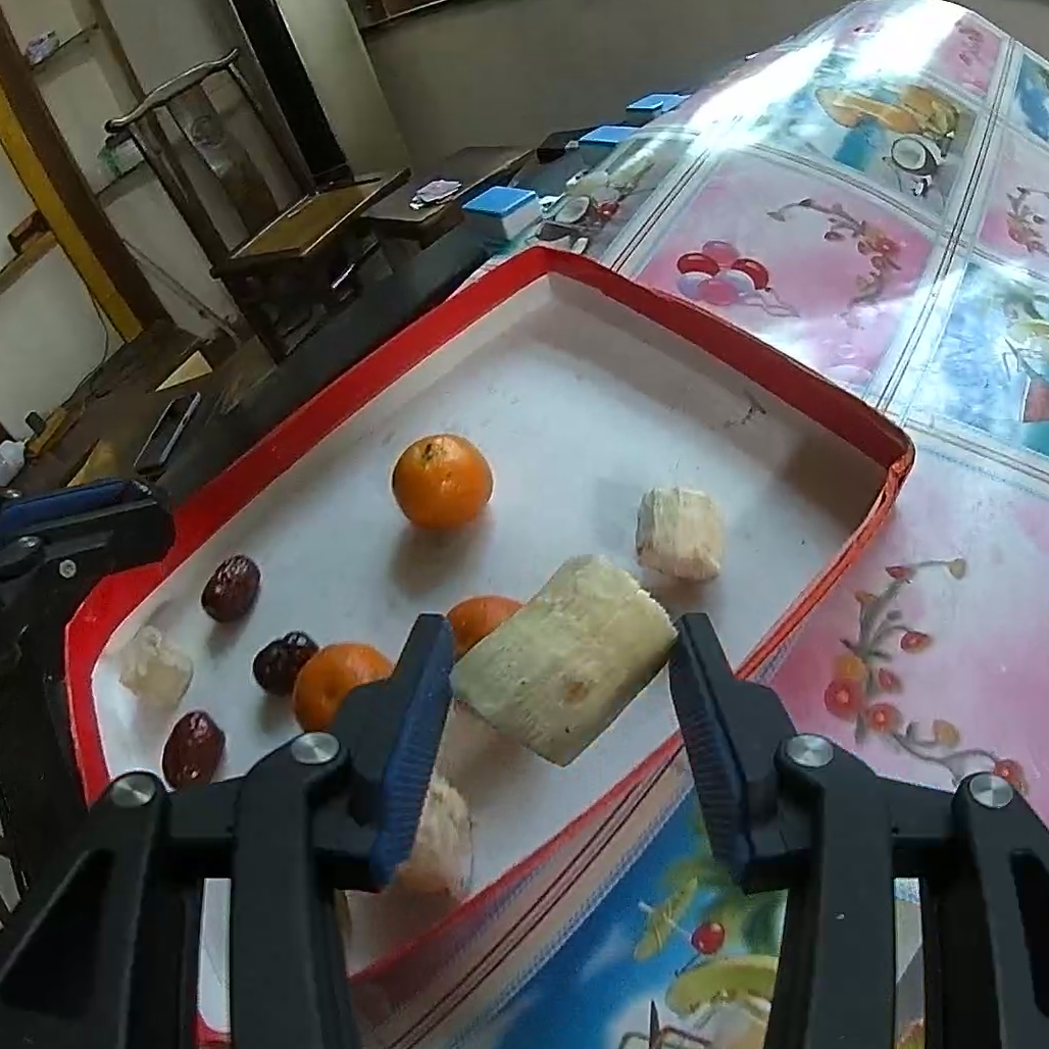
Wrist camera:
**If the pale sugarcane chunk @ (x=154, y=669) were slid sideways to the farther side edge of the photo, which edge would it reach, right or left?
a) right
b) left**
a

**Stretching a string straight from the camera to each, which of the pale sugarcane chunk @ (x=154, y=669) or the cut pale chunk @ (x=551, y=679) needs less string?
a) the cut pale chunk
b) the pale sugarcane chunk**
a

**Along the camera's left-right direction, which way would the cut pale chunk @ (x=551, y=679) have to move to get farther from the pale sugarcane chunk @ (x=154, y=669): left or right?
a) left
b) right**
b

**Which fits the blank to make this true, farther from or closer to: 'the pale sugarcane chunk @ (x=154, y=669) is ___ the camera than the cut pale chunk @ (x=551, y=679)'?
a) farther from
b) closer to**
a

